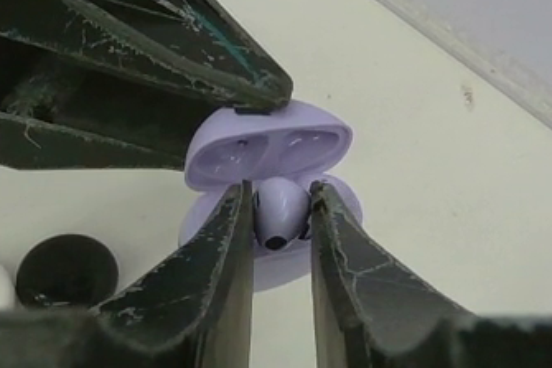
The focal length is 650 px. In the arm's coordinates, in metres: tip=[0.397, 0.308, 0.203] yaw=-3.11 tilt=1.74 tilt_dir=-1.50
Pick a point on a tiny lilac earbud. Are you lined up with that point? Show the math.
Tiny lilac earbud: at (282, 202)
Spot straight below the gripper: (283, 195)
Gap right in the image ~ 0.000 m
Gap up in the image ~ -0.002 m
Image right, in the arm's axes = (cos(yaw), sin(yaw)) = (cos(-3.11), sin(-3.11)) = (-1.000, -0.032)
Image up, in the arm's axes = (-sin(yaw), cos(yaw)) = (0.032, -1.000)
Move = gap right * image right + gap up * image up = 0.000 * (-1.000, -0.032) + (-0.002) * (0.032, -1.000) = (0.000, 0.002) m
New position = tip + move = (0.397, 0.308) + (0.000, 0.002) = (0.397, 0.310) m
Distance to move = sqrt(0.000**2 + 0.002**2) = 0.002 m
Lined up (within 0.02 m)? 0.002 < 0.02, so yes
